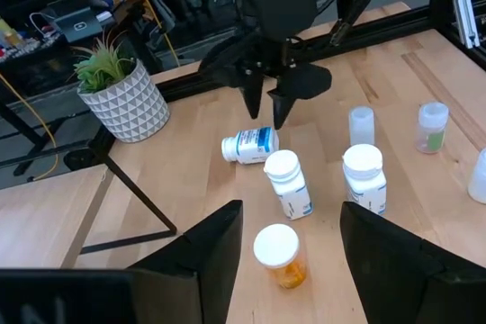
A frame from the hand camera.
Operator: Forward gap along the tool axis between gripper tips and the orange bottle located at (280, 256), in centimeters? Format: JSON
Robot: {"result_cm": 13.4}
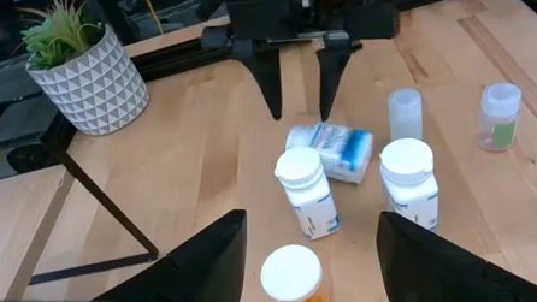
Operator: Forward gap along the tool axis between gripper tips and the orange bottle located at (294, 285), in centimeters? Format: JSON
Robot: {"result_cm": 13.6}
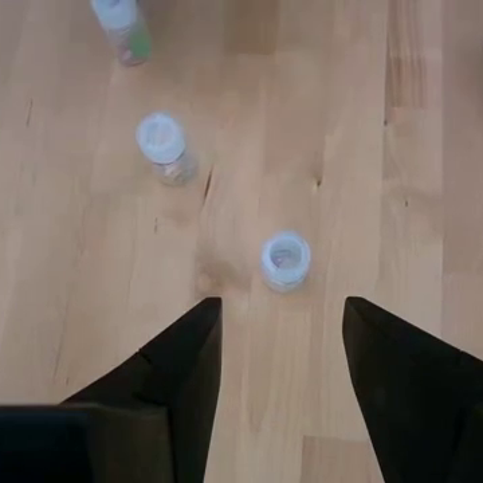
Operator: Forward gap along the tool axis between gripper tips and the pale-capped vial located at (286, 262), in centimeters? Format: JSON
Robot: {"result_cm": 17.0}
